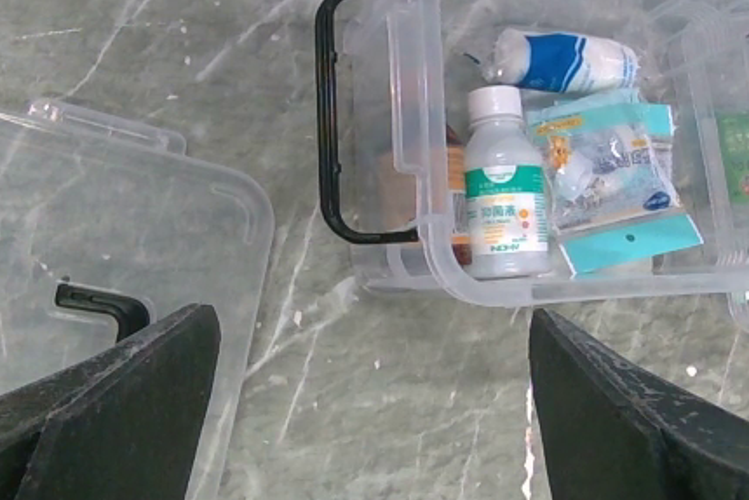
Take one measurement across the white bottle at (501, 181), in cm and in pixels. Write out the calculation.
Real size ≈ 3.9 cm
Edge pixels: (467, 182), (544, 181)
Size in pixels = √((544 - 467)² + (182 - 181)²) = 77 px
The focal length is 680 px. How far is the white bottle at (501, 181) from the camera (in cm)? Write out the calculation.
Distance = focal length × real size / size in pixels = 680 × 3.9 / 77 = 34.4 cm
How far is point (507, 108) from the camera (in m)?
0.357
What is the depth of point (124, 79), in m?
0.329
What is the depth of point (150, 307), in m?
0.322
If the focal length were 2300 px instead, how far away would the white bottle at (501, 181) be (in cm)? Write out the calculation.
Distance = focal length × real size / size in pixels = 2300 × 3.9 / 77 = 116.5 cm
